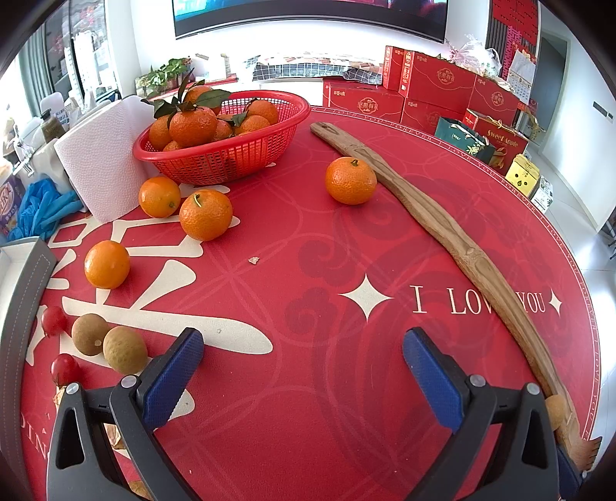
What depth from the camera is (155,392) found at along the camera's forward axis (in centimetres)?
6.1

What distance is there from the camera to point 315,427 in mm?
88

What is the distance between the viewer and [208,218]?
13.4 cm

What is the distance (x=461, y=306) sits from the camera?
0.398 ft

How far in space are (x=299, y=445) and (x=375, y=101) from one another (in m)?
1.359

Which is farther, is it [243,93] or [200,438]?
[243,93]

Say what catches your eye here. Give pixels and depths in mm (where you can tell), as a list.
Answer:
- grey box (23,278)
- white paper towel roll (104,154)
- red basket (231,162): 159 mm

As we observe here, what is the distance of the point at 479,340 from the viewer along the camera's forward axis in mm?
108

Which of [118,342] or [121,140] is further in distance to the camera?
[121,140]

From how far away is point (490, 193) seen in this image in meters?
0.197

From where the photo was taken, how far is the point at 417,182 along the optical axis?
195 millimetres

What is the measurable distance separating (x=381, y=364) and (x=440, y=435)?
0.053 m

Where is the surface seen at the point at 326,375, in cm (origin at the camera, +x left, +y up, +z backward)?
(-1.2, -5.3, -10.3)

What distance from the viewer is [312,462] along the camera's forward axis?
0.078m

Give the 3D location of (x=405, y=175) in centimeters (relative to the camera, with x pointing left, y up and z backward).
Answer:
(-10.0, 8.4, -20.1)

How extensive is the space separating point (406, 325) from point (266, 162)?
6.32 inches

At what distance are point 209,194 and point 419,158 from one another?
22.3cm

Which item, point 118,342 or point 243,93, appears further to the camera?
point 243,93
